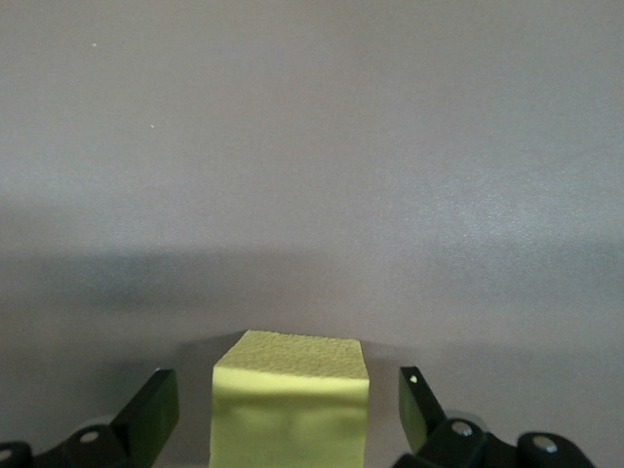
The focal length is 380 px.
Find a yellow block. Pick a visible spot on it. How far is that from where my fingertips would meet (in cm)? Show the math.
Where the fingertips would meet: at (289, 372), depth ≈ 16.4 cm
Yellow block: at (291, 392), depth ≈ 14.3 cm
Ahead = object depth - fingertip depth = 14.3 - 16.4 = -2.1 cm
Right of the fingertips ≈ 0.2 cm
Down from the fingertips ≈ 0.0 cm
Total distance = sqrt(ahead^2 + right^2 + down^2) = sqrt((-2.1)^2 + 0.2^2 + 0.0^2) = 2.1 cm
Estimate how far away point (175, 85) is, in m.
0.21
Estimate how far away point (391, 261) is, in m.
0.20
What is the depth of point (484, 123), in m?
0.20
